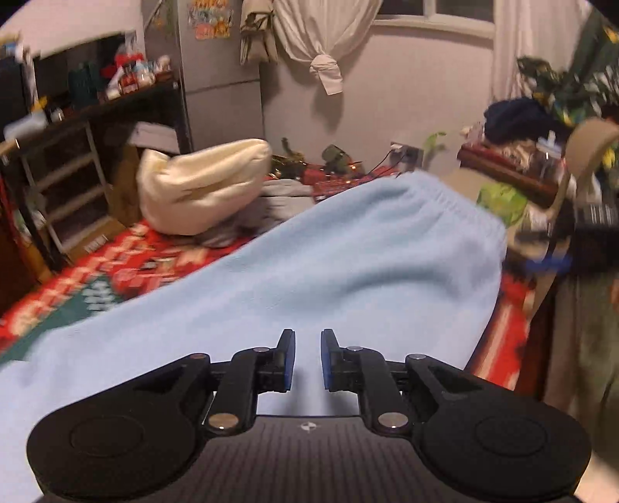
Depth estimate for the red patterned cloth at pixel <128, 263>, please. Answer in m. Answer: 0.345m
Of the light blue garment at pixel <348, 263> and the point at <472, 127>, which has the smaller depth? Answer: the light blue garment at pixel <348, 263>
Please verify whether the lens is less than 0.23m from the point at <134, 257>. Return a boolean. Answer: false
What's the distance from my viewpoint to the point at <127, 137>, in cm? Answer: 120.1cm
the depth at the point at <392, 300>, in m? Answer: 0.245m
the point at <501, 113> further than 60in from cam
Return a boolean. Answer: false
